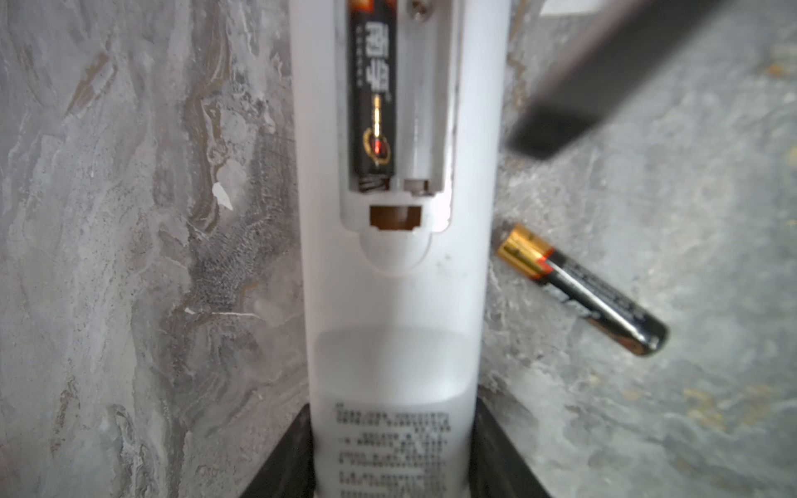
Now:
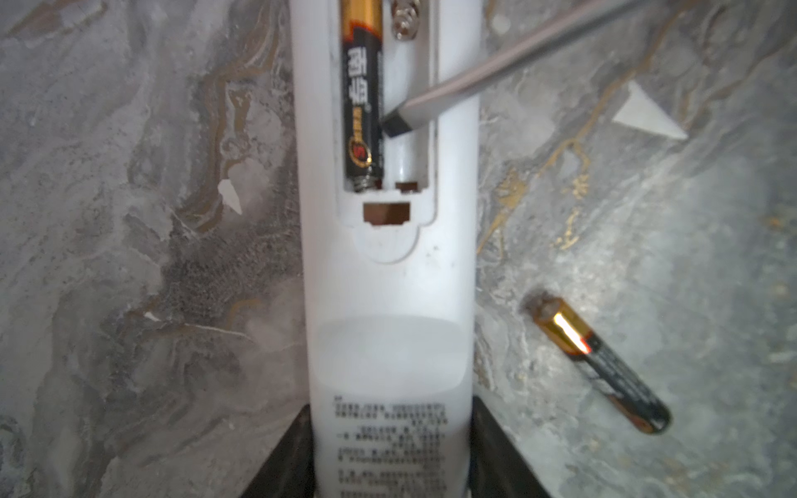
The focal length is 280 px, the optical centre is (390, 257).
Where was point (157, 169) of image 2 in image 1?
[170, 188]
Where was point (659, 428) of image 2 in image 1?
[653, 348]
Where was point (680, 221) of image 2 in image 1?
[645, 104]
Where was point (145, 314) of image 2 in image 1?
[184, 309]
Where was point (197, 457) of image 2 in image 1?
[241, 426]
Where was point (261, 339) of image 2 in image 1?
[267, 316]
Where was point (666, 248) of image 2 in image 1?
[634, 140]
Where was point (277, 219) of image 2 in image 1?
[259, 207]
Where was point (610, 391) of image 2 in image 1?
[586, 312]
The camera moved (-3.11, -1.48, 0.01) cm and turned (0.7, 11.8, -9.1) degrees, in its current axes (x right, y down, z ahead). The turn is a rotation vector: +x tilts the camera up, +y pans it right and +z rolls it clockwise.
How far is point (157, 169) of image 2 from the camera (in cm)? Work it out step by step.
Same point in image 1: (170, 188)
Lens distortion: small
With the camera's turn undone = (170, 188) rotated by (-0.7, -11.8, 9.1) degrees = (76, 131)
Disparity in x = 76 - 157 = -81 px
Pixels from centre = 76 - 390 = -314 px
Depth = (focal length * move right - pixels from centre * move ahead) / disparity = (280 * (-3.11) - (-314) * 0.01) / (-81) = (-870.8 - (-3.14)) / (-81) = -867.66 / (-81) = 10.7 cm
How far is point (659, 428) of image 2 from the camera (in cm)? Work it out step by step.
Same point in image 1: (653, 348)
Lens distortion: small, but non-square pixels can throw off triangulation
Depth ~ 7.8 cm
